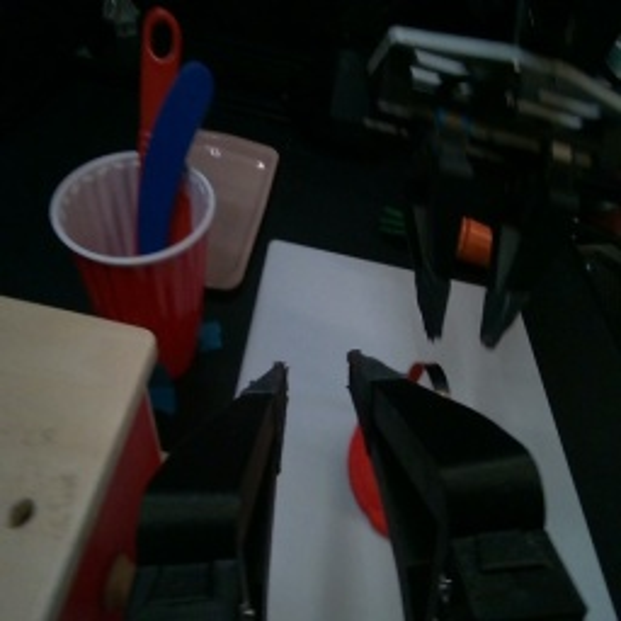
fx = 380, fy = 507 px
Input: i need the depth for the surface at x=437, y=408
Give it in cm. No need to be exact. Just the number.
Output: 9
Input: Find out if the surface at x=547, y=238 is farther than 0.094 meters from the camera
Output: yes
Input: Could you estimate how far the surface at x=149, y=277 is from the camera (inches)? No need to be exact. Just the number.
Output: 9
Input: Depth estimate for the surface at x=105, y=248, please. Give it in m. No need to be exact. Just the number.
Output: 0.27
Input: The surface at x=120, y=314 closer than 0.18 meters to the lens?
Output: no
